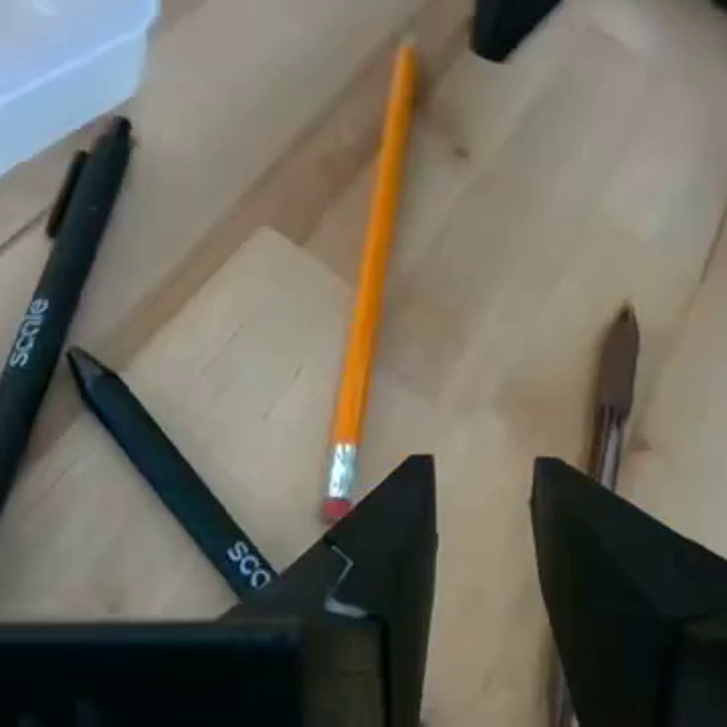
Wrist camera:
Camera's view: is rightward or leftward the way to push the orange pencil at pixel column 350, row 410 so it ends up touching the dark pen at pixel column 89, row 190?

leftward

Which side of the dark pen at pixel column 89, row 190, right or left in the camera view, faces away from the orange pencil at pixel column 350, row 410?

left

